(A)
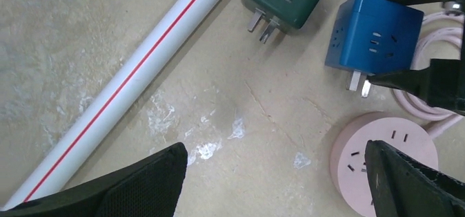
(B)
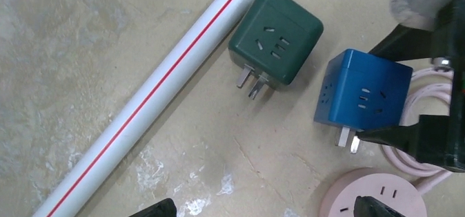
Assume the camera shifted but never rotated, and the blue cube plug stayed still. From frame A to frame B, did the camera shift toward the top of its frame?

Yes

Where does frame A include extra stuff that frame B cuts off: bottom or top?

Bottom

